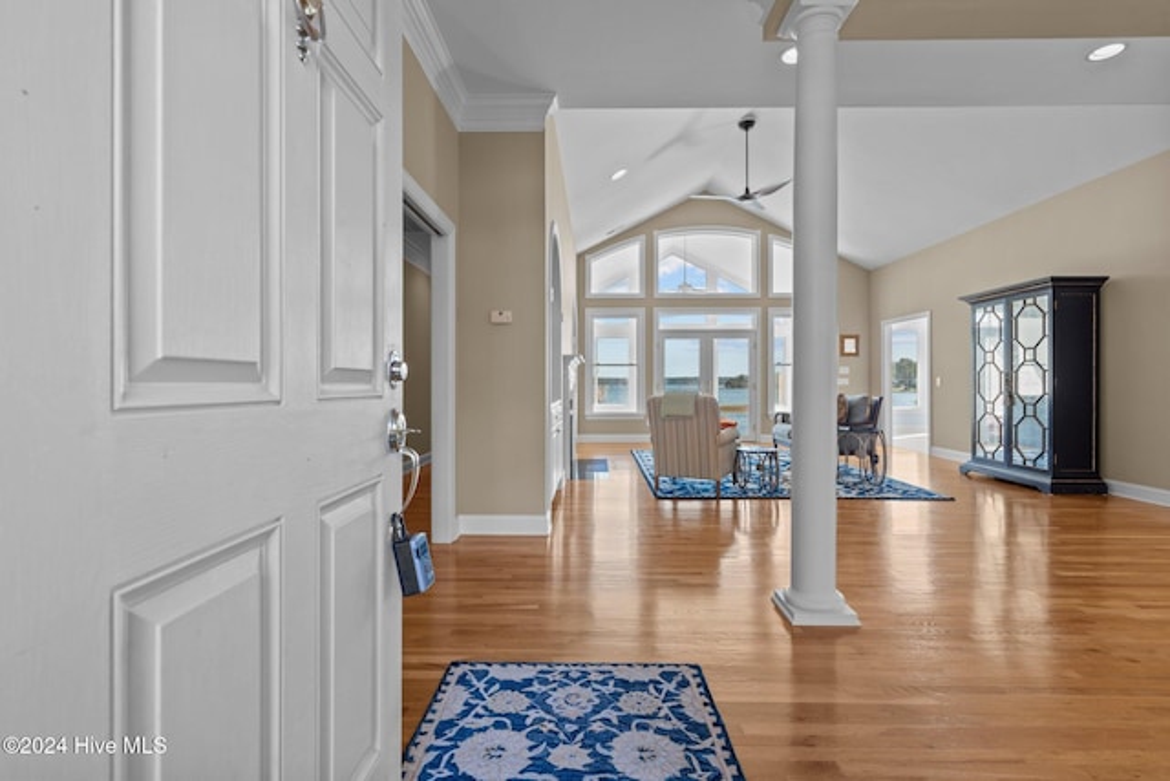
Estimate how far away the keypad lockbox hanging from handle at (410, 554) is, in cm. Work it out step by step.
Opposite edges: (400, 513), (417, 595)
Physical size ≈ 16.5 cm
Size in the image = √((417 - 400)² + (595 - 513)²) = 84 px
Focal length ≈ 600 px
Depth = focal length · physical size / size in the image = 600 · 16.5 / 84 = 117.9 cm
